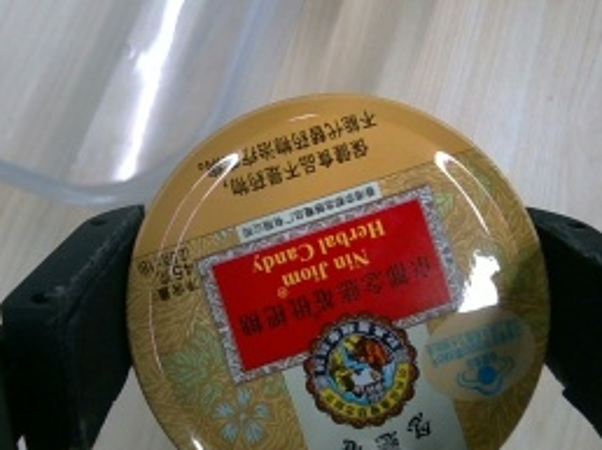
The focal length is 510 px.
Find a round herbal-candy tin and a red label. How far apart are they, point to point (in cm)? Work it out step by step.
Round herbal-candy tin: pixel (337, 299), depth: about 7.9 cm
Red label: pixel (362, 266), depth: about 8.0 cm
Offset in the image plane: about 0.6 cm
Depth offset = 8.0 - 7.9 = 0.1 cm
Straight-line distance = sqrt(offset in the image plane^2 + depth offset^2) = sqrt(0.6^2 + 0.1^2) = 0.6 cm
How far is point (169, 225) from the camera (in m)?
0.08
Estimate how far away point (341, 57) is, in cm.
24.1
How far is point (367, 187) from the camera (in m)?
0.08
